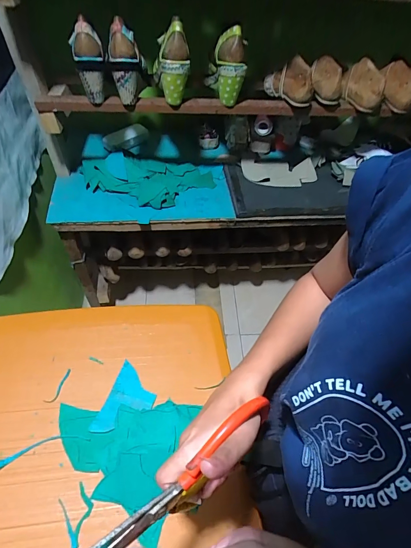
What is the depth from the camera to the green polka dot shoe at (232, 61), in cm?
81.0
